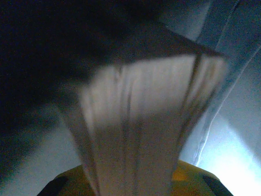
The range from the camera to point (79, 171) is 6.8 cm.
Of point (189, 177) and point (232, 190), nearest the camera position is point (189, 177).
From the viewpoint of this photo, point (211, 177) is 6.1 cm away.
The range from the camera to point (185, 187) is 5.7 cm.
